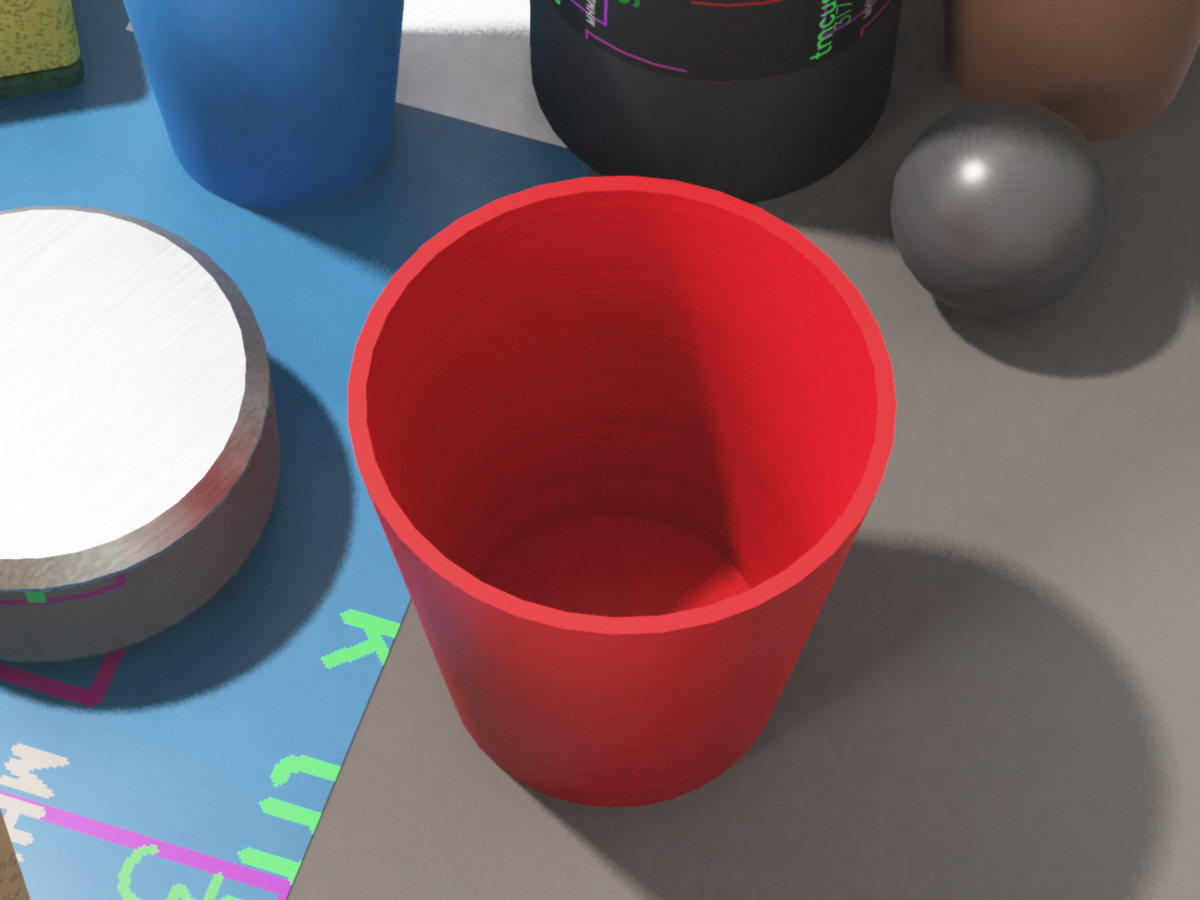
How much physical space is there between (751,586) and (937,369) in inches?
2.57

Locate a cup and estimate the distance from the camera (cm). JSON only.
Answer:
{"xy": [619, 471], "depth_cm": 60.1}

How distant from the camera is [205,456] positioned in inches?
22.80

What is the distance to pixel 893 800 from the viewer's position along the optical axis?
583 millimetres

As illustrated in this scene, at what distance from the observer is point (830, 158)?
654 mm

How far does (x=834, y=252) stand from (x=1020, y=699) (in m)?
0.106

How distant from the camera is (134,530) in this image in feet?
1.872

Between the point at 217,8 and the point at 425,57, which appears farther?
the point at 425,57

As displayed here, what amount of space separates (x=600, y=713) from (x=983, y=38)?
186mm

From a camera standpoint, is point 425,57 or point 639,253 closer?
point 639,253

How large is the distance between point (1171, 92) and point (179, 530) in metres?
0.231

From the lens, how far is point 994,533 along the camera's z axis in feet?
2.013

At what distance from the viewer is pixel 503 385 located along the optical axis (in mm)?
573

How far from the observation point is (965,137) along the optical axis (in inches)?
24.14

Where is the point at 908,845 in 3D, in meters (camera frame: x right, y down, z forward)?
(0.056, 0.071, 0.578)

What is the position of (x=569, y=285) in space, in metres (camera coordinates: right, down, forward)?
(-0.005, -0.029, 0.562)

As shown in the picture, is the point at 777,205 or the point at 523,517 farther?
the point at 777,205

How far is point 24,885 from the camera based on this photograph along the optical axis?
52.0cm
